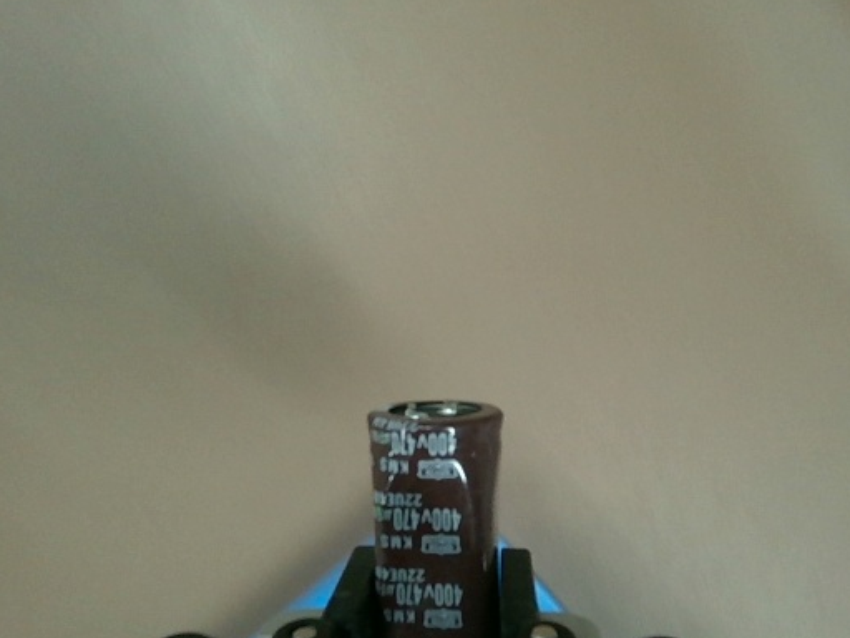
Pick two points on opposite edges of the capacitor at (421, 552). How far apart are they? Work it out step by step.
Real size ≈ 2.5 cm
Edges: (376, 552), (495, 552)
Size in pixels = 495 − 376 = 119 px
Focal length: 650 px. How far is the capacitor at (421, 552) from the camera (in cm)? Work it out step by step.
Distance from the camera = focal length × real size / size in pixels = 650 × 2.5 / 119 = 13.7 cm
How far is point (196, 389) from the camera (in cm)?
30.5
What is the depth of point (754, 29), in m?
0.314
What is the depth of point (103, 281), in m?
0.301
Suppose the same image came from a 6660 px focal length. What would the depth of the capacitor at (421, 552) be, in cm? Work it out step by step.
Distance from the camera = focal length × real size / size in pixels = 6660 × 2.5 / 119 = 139.9 cm
